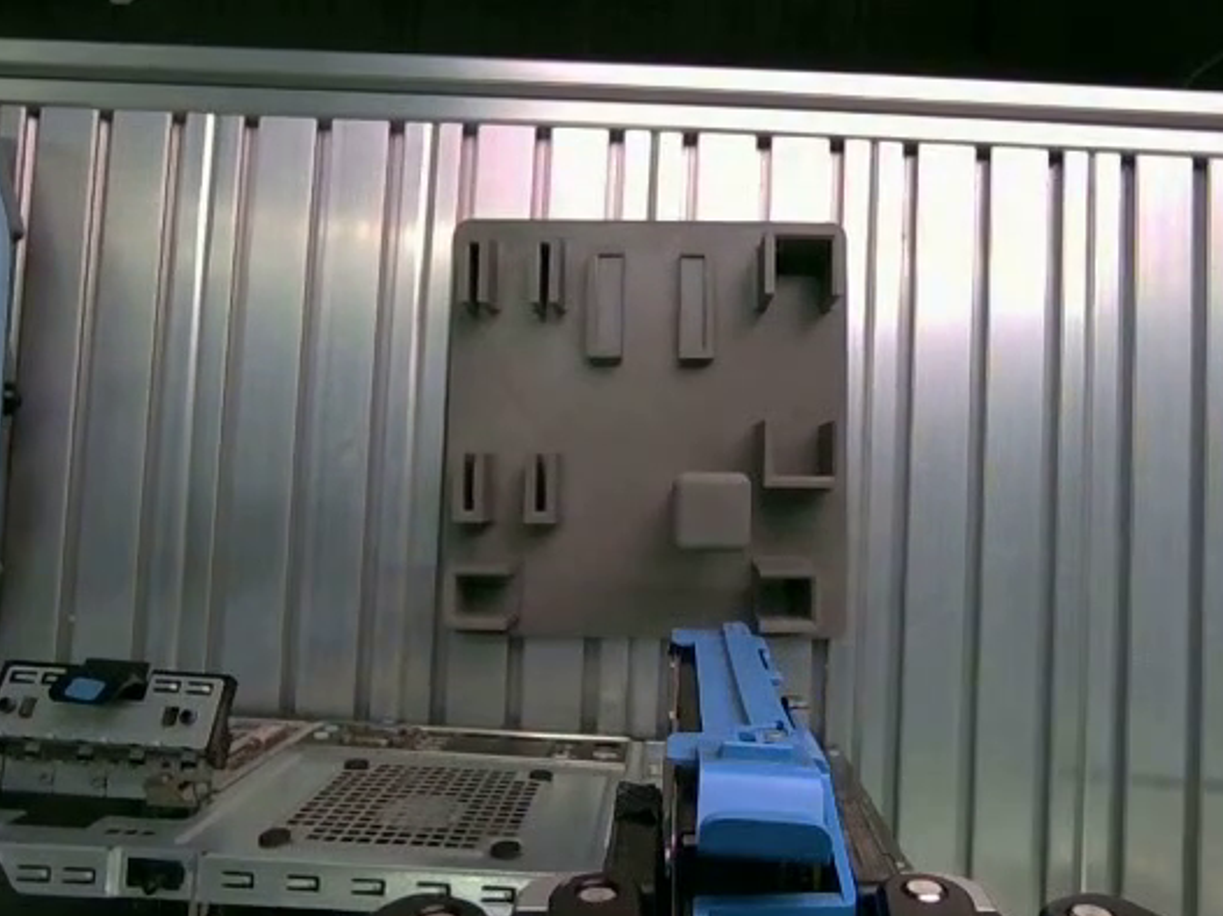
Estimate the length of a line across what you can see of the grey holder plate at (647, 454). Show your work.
Real span ≈ 21.3 cm
Opposite edges: (642, 224), (642, 635)
Span in the image = 635 - 224 = 411 px
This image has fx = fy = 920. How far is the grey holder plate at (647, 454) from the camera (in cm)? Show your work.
Depth = focal length * real span / span in the image = 920 * 21.3 / 411 = 47.7 cm
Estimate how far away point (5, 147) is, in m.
0.48
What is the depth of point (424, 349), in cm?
48.7
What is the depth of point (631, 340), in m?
0.48
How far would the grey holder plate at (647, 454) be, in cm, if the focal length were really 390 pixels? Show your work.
Depth = focal length * real span / span in the image = 390 * 21.3 / 411 = 20.2 cm
